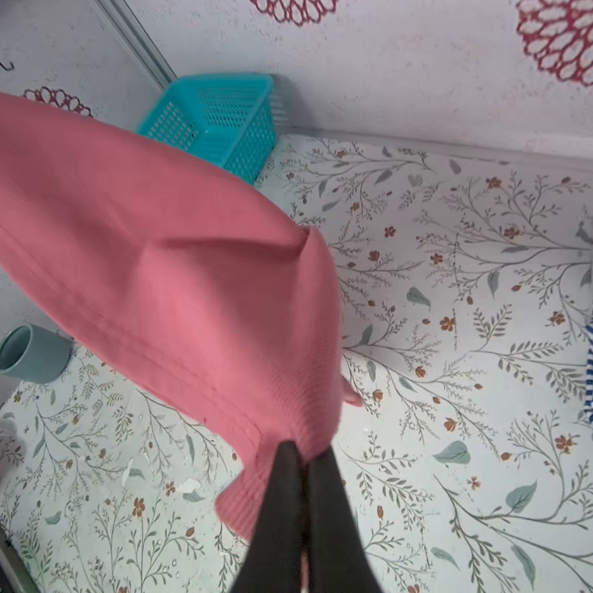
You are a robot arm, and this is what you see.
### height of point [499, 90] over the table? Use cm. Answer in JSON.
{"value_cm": 6.7}

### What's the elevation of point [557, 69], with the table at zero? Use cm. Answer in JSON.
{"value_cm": 9.5}

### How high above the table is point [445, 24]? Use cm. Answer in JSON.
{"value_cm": 15.4}

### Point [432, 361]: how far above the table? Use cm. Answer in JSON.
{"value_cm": 0.0}

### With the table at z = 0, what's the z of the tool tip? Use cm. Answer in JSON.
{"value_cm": 33.9}

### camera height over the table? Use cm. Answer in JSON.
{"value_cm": 43.8}

